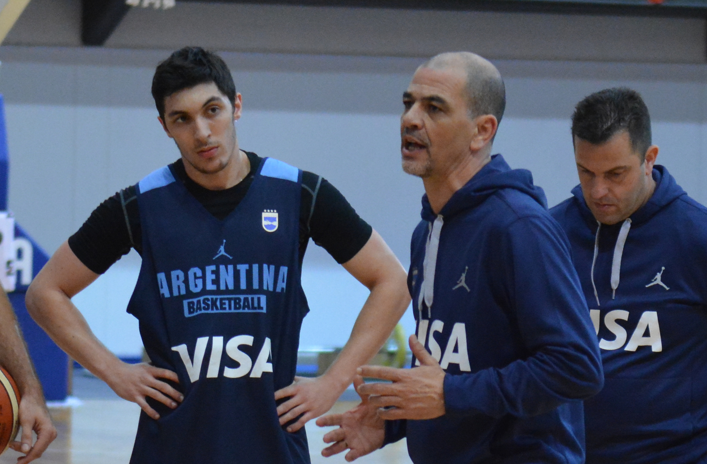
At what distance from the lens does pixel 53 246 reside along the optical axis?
2707 centimetres

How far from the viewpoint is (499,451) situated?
4847 millimetres

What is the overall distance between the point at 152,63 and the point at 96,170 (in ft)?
5.05

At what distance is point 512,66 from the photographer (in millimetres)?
28778

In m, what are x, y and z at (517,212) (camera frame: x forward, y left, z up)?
(4.83, -0.36, 0.04)

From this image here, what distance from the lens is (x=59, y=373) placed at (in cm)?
2122

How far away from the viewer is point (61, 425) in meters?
18.9

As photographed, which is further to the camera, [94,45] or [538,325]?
[94,45]

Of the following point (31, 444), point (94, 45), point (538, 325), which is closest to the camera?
point (538, 325)

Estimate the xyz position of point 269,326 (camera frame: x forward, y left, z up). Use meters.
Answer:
(5.90, 0.23, -0.26)

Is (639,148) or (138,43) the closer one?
(639,148)

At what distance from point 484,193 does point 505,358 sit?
40cm

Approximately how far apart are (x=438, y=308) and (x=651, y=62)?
24426 mm

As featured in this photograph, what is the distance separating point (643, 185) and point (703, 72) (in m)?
23.1

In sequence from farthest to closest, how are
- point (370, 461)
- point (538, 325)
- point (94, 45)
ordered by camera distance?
1. point (94, 45)
2. point (370, 461)
3. point (538, 325)

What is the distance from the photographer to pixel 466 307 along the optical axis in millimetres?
4911

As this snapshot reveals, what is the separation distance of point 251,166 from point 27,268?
46.3 ft

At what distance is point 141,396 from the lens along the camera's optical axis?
5.90 m

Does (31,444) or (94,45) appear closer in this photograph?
(31,444)

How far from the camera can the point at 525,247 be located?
4694mm

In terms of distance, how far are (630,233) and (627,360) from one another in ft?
1.46

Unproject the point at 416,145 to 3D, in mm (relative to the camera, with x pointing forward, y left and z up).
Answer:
(5151, -151, 204)

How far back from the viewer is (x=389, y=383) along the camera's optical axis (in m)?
4.67
